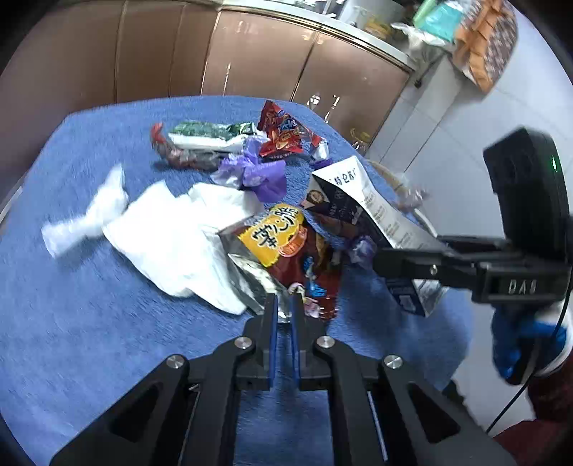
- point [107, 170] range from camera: 18.4 cm.
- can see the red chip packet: True.
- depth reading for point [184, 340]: 12.7 cm.
